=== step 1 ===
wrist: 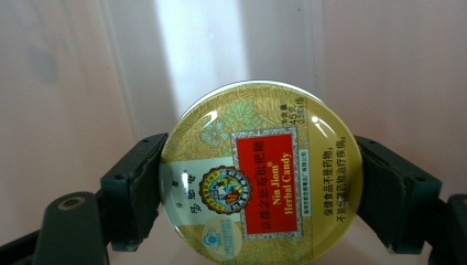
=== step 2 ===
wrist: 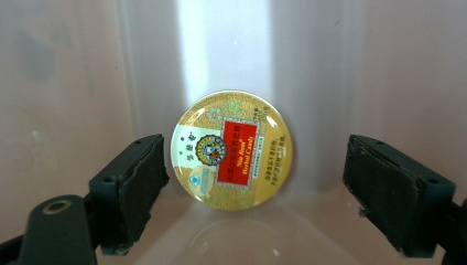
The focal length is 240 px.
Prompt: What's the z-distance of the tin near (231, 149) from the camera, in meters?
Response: 0.134

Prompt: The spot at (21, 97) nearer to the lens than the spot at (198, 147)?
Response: nope

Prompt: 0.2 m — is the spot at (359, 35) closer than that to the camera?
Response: yep

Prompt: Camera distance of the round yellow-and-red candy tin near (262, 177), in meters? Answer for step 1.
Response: 0.071

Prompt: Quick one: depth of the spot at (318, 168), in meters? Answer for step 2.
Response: 0.160

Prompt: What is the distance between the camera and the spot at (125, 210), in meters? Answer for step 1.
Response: 0.063

